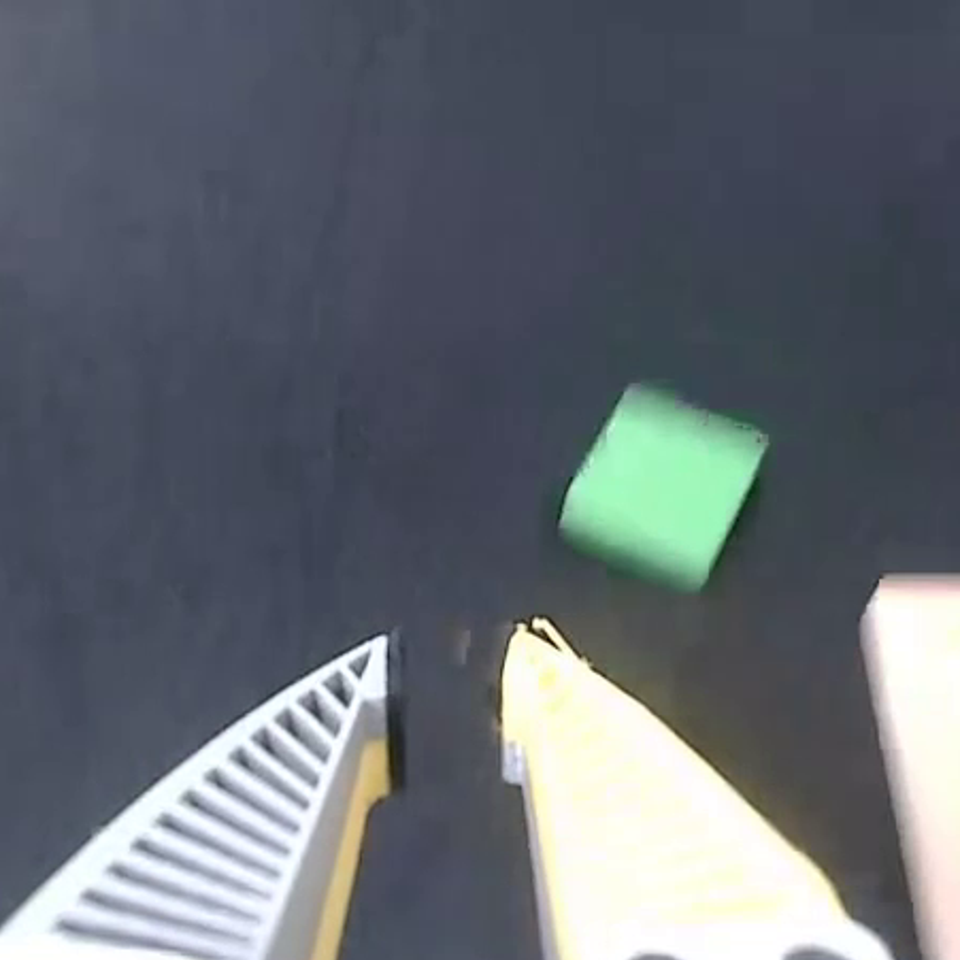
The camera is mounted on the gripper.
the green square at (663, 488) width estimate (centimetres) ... 3.6
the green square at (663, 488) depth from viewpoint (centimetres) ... 21.6
